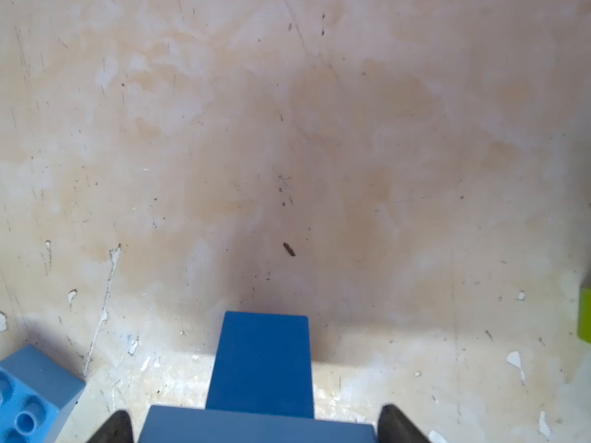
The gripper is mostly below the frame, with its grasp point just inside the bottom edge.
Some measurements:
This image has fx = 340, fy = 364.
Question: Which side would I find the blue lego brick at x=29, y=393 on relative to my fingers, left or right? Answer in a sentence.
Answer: The answer is left.

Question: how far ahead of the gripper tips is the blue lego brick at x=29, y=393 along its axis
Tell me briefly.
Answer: Around 3.1 centimetres to go.

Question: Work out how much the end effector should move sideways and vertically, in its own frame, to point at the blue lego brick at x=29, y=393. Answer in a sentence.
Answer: You'd move 8.9 centimetres to the left and 2.5 centimetres down.

